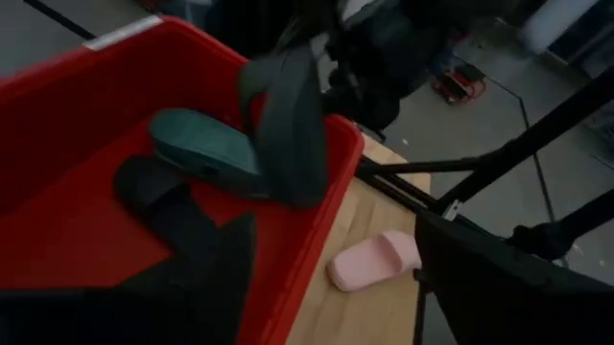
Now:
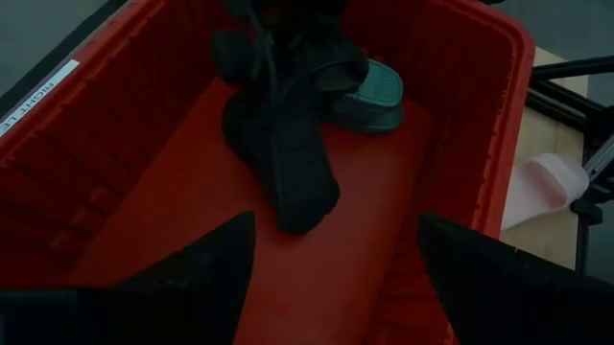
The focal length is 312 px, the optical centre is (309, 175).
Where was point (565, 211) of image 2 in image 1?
[409, 278]
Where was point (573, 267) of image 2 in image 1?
[413, 326]
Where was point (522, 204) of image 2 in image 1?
[372, 269]
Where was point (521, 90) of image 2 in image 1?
[350, 170]
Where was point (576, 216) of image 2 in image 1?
[417, 283]
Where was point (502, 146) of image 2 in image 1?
[329, 206]
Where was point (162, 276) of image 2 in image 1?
on the gripper
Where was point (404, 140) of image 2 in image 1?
[279, 210]
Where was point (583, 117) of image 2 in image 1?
[424, 206]
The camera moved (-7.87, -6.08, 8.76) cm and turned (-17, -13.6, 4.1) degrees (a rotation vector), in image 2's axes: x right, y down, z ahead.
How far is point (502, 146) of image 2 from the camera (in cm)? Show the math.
Same point in image 1: (329, 206)
Lens distortion: small
Corrected for the turn = (329, 206) rotated by (17, 13.6, -4.1) degrees = (406, 107)
Disparity in x = 406 - 502 = -96 px
Pixels from centre = 406 - 309 = 97 px
Depth = (focal length * move right - pixels from centre * move ahead) / disparity = (312 * (-7.87) - 97 * 8.76) / (-96) = (-2455.44 - 849.72) / (-96) = -3305.16 / (-96) = 34.4 cm
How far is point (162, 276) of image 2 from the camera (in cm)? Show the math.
Same point in image 1: it moves with the camera, so can't triangulate
Depth by eye ≈ 6.2 cm
